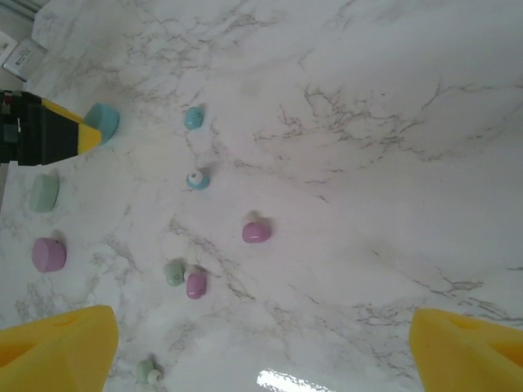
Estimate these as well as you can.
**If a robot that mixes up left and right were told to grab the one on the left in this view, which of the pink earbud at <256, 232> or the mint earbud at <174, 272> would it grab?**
the pink earbud

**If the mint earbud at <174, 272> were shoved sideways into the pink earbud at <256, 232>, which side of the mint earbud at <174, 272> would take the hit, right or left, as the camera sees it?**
right

